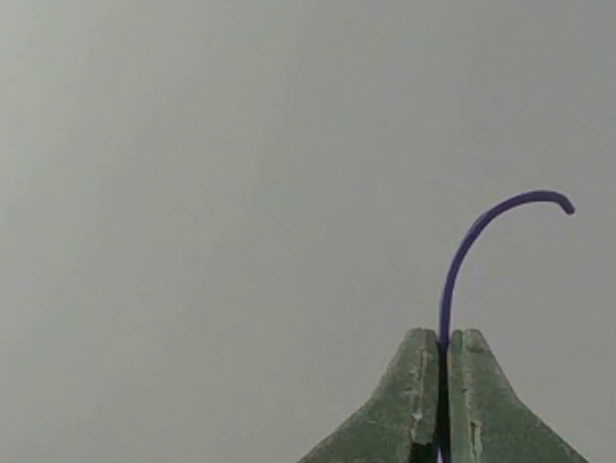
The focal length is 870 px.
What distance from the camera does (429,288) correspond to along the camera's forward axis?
723mm

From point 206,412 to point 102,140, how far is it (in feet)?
0.849

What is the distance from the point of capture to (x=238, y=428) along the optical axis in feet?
2.601

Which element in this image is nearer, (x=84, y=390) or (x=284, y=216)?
(x=284, y=216)

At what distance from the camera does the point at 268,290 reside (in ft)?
2.532

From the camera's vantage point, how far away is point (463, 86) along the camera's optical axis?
0.706 metres

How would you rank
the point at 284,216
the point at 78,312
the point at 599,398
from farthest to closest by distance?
1. the point at 78,312
2. the point at 284,216
3. the point at 599,398

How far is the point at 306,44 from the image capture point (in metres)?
0.746

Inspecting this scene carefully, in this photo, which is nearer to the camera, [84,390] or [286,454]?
[286,454]

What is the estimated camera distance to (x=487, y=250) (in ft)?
2.329

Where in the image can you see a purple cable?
[481,220]

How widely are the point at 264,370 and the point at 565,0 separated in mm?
405

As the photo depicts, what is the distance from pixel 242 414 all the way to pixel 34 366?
0.684ft

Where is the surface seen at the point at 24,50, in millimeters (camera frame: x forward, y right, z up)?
(833, -248, 161)

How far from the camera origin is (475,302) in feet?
2.348

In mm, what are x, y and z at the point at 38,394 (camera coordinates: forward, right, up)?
(858, -247, -153)

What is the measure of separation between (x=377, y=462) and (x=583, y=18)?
2.137 ft

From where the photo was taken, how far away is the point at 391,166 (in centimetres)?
72.7
